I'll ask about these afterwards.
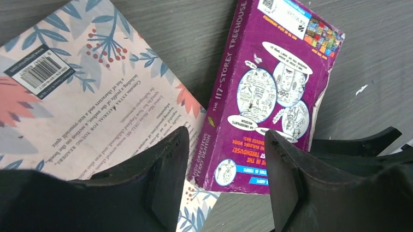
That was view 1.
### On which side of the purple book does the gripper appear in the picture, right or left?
left

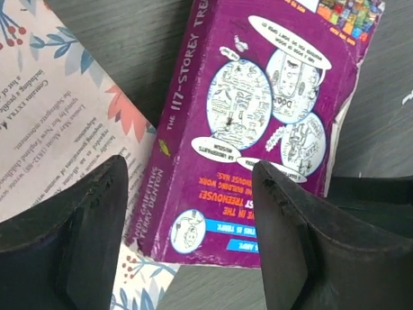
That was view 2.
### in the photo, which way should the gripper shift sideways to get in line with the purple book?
right

